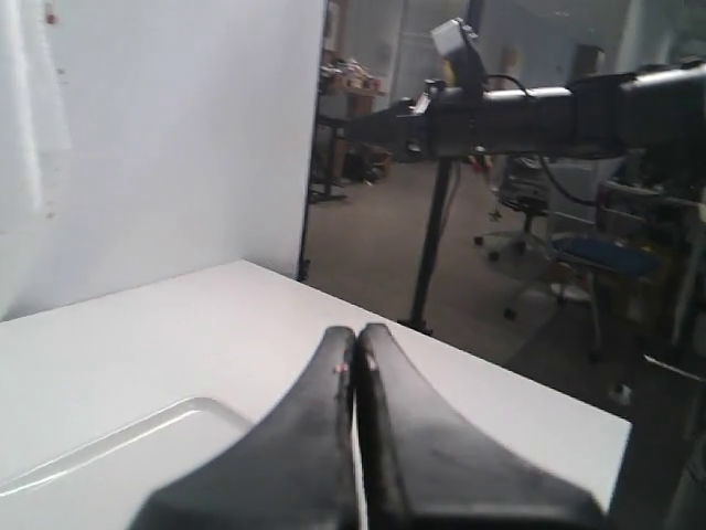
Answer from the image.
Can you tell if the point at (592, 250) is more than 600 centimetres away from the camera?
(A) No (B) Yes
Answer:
A
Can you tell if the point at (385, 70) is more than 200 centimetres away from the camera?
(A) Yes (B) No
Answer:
A
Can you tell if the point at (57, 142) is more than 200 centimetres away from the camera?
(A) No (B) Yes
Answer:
A
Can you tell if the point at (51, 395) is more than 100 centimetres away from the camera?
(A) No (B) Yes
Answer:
A
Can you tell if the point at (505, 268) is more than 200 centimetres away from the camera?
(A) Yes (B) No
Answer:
A
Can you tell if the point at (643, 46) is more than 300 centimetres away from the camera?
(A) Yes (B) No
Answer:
A
